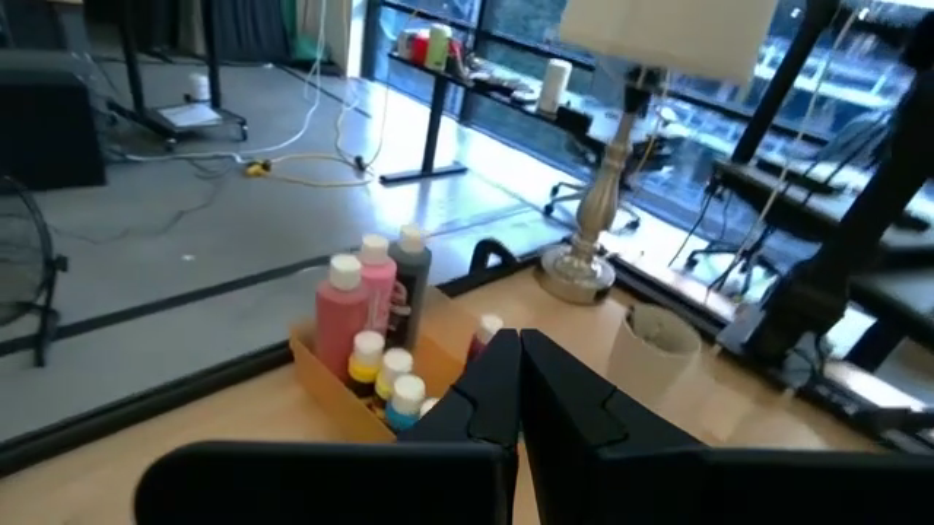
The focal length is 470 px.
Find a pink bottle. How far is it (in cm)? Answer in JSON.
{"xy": [342, 299], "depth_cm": 42.5}
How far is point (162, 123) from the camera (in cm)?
275.0
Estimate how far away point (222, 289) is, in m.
1.866
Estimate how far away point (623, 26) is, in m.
0.515
